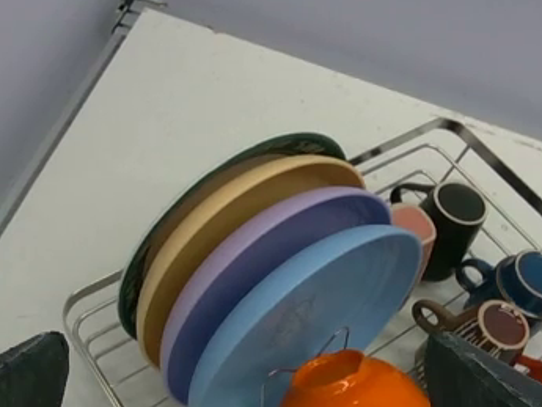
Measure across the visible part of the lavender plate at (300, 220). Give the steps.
Physical size ~ 15.9 cm
Edges: (160, 361), (356, 189)
Size in pixels = sqrt((356 - 160)**2 + (361 - 189)**2) = 261 px
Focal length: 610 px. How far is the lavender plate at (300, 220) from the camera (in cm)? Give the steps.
Distance from the camera = focal length * physical size / size in pixels = 610 * 15.9 / 261 = 37.2 cm
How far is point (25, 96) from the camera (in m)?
0.60
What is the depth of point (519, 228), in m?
0.66
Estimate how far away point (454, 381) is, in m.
0.13
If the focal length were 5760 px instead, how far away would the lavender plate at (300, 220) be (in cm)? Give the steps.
Distance from the camera = focal length * physical size / size in pixels = 5760 * 15.9 / 261 = 350.9 cm
